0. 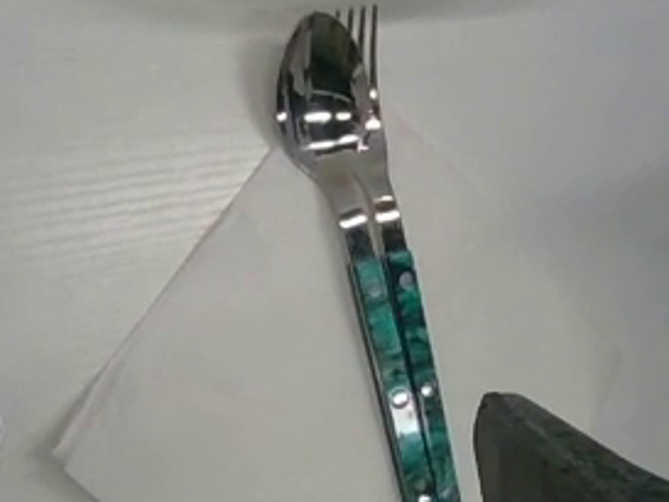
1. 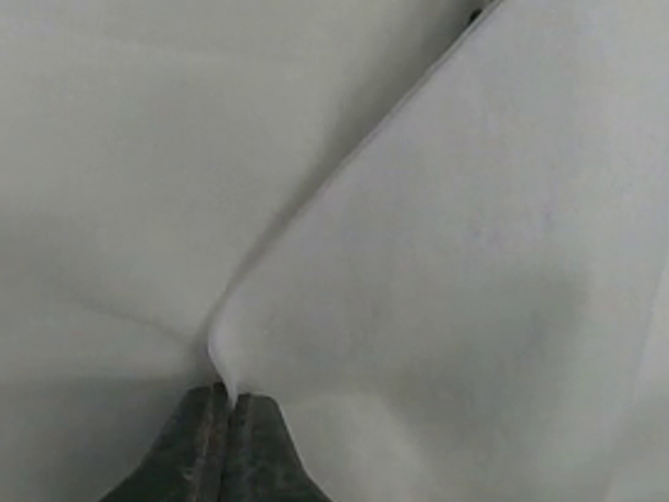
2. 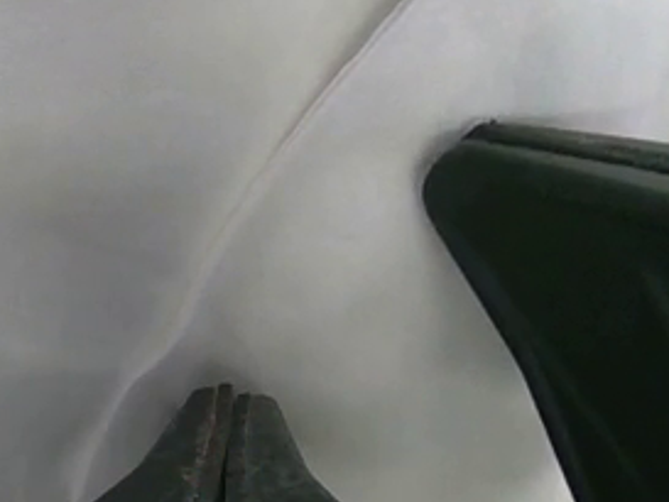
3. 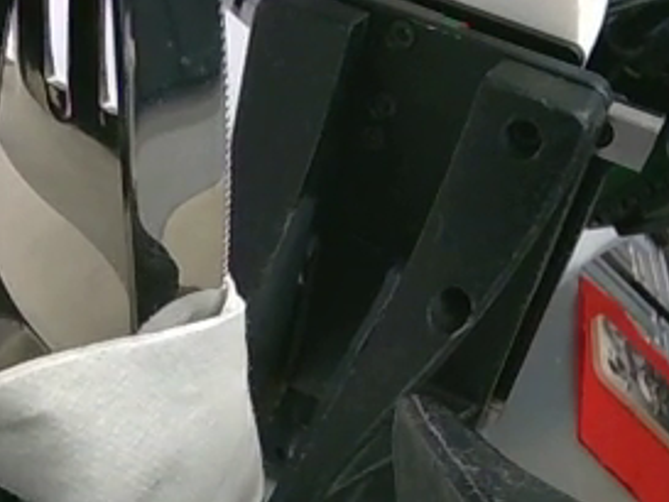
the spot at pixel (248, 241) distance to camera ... 7.5 inches
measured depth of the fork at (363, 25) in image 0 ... 16.2 inches
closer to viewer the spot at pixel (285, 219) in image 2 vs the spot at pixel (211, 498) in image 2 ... The spot at pixel (211, 498) in image 2
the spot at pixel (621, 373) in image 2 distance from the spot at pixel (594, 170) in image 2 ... 1.0 inches
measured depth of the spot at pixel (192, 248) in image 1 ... 5.3 inches
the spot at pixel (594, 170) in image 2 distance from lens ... 4.8 inches
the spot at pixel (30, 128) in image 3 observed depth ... 3.6 inches
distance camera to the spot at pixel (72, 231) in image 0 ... 13.4 inches
